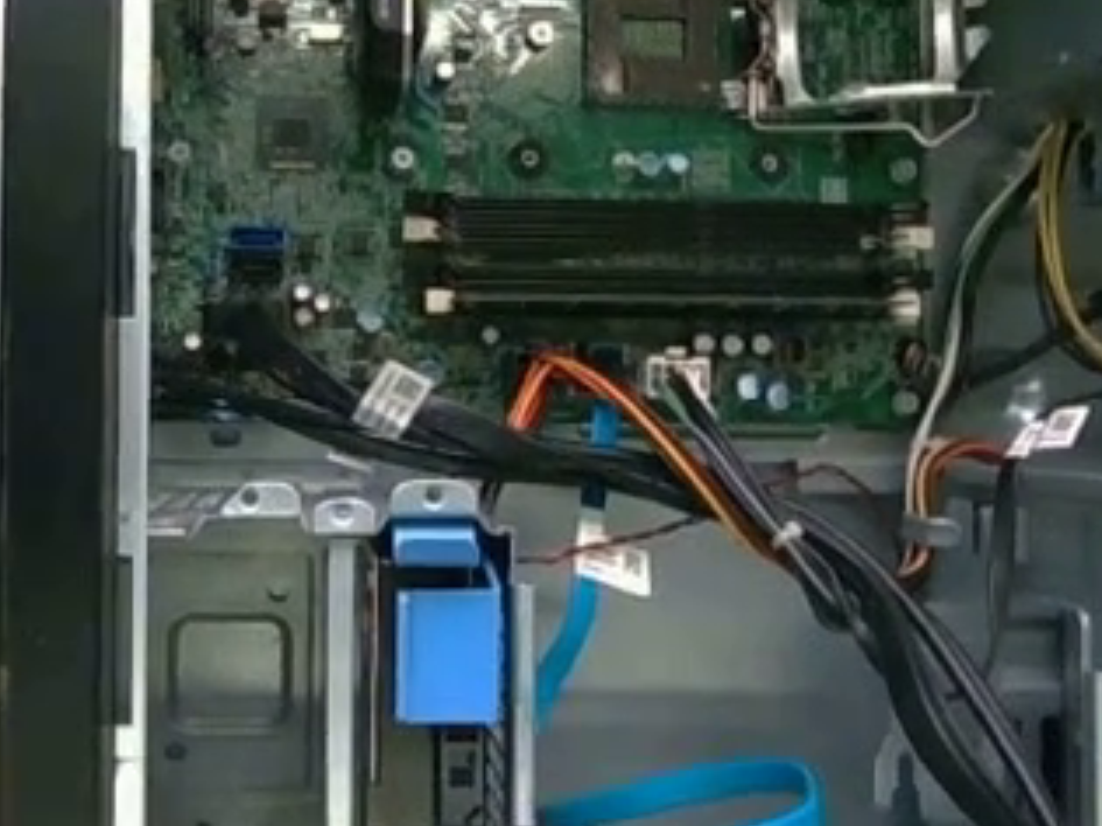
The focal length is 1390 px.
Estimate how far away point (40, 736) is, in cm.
25.2
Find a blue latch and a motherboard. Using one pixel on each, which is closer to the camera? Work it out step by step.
Blue latch: pixel (449, 586), depth: about 27.9 cm
Motherboard: pixel (547, 12), depth: about 42.4 cm
Comparison: 27.9 < 42.4
Closer: blue latch
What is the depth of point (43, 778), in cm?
25.2
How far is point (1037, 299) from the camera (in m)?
0.44
